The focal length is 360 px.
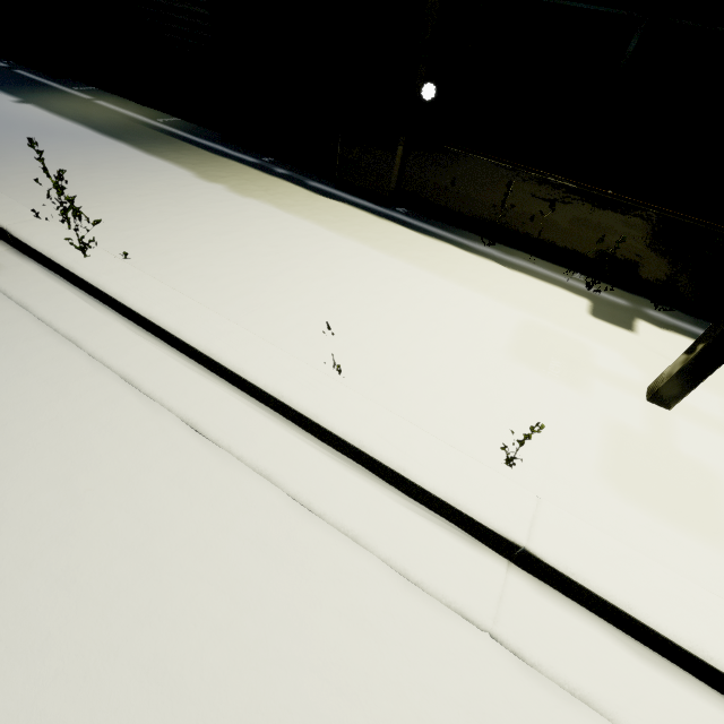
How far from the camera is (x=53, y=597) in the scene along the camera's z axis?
5.58 ft

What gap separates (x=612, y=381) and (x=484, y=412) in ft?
4.51

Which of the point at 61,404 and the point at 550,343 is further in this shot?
the point at 550,343

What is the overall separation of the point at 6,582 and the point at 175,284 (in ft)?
7.36

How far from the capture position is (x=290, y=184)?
5348 millimetres

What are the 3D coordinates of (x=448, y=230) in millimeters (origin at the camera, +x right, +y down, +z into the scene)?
(1207, -1839, 5051)

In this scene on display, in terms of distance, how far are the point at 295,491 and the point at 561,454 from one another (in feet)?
5.85

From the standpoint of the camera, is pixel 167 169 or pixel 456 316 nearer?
pixel 456 316

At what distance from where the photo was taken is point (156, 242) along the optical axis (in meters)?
3.59

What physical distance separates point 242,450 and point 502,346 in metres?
2.34

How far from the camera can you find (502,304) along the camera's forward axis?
3.78 m

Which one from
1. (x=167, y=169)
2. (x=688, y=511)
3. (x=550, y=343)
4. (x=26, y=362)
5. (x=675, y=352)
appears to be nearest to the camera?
(x=688, y=511)

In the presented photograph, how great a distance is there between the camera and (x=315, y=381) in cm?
253

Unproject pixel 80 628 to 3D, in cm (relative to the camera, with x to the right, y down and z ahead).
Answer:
(-127, 121, 164)

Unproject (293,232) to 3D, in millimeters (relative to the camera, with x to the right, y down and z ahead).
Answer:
(-801, -1515, 4234)

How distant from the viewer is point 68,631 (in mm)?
1624

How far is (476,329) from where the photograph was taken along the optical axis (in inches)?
133

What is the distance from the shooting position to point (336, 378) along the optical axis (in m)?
2.64

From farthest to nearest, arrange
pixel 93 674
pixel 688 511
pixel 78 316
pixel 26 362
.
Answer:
pixel 78 316 > pixel 26 362 > pixel 688 511 > pixel 93 674

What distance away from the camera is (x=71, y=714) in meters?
1.44

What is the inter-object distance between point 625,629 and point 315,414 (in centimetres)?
204

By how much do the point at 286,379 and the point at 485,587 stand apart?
1718 millimetres

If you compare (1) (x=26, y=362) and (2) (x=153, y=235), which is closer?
(1) (x=26, y=362)
